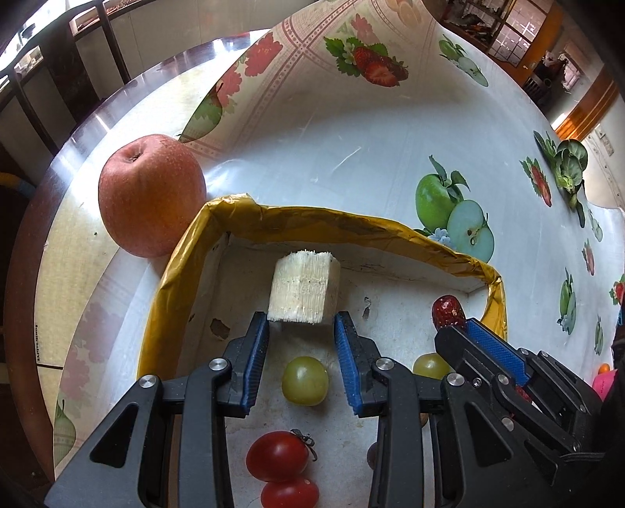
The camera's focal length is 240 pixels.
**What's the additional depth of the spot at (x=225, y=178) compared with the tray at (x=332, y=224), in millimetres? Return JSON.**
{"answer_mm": 47}

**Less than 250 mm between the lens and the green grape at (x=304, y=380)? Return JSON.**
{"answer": true}

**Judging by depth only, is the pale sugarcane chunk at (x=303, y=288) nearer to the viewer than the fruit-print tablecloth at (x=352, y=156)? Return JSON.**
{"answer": true}

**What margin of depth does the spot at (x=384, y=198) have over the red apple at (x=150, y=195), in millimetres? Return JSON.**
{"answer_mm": 65}

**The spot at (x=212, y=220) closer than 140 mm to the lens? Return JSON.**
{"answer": true}

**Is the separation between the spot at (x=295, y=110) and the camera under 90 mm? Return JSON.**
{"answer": false}

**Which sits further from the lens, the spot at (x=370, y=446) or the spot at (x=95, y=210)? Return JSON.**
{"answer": "spot at (x=95, y=210)"}

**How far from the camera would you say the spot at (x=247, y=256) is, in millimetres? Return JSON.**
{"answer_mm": 136}

